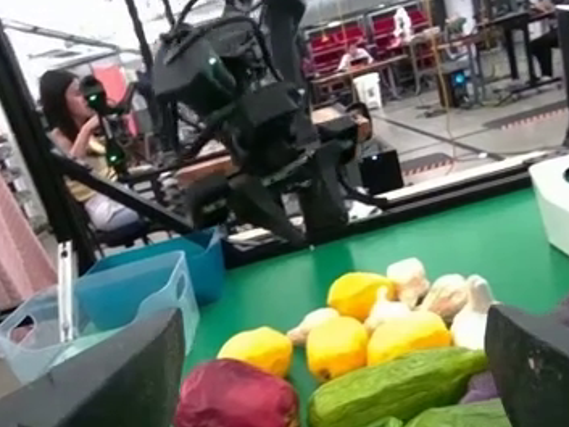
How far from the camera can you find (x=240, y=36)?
55.5 cm

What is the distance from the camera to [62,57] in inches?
176.88

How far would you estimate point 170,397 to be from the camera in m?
0.10

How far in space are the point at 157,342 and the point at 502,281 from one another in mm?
496

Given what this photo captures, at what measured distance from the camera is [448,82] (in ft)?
15.61

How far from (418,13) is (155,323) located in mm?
4999

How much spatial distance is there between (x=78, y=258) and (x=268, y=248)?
1.000 ft

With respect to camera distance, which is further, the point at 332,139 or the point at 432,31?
the point at 432,31

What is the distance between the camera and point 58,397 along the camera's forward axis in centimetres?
6.8

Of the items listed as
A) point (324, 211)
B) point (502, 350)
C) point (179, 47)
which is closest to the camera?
point (502, 350)

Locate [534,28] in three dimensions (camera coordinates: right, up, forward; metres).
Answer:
(2.132, 1.578, 4.616)

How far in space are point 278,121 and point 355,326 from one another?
19.6 centimetres

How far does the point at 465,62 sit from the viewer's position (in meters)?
4.73

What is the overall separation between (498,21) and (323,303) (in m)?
4.74

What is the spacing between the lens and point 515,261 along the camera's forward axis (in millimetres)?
555

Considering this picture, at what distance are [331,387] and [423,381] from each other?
0.204 feet

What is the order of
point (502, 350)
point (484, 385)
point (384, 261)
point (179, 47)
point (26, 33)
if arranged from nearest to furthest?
point (502, 350) → point (484, 385) → point (179, 47) → point (384, 261) → point (26, 33)

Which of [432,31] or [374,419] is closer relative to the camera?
[374,419]

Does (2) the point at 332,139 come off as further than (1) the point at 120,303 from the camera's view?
No

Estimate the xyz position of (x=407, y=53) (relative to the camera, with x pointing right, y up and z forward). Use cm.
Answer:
(105.9, 137.4, 469.2)

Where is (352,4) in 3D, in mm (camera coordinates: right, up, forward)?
(569, 1753, 4576)

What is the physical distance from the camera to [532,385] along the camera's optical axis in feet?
0.29

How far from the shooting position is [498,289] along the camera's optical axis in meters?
0.51
